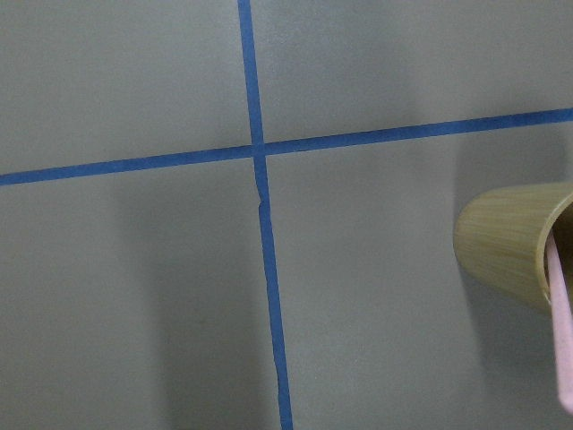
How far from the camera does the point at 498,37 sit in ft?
1.063

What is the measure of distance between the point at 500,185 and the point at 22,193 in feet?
1.299

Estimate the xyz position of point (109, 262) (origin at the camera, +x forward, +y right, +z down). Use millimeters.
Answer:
(351, -151, 41)

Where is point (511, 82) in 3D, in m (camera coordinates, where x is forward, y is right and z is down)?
(0.325, 0.176, -0.103)

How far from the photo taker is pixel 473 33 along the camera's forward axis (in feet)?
1.066

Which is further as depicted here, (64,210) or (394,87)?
(64,210)

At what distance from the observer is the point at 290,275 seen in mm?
342

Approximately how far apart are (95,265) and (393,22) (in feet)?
1.038

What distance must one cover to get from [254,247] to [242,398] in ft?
0.419

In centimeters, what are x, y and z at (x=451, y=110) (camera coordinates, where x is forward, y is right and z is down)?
(32.8, 13.0, -8.2)

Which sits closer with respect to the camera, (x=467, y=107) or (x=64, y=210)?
(x=467, y=107)

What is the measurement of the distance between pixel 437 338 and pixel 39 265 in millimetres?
340

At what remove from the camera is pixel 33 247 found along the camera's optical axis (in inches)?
13.97

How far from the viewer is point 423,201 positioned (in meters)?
0.332

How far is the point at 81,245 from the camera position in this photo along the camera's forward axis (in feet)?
1.155

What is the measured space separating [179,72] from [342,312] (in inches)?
9.40

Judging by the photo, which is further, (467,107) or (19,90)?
(19,90)

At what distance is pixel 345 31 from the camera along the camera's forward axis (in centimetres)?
33.1

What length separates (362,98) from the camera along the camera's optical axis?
332 millimetres

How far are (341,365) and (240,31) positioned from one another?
286 mm

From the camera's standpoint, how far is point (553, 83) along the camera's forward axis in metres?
0.323
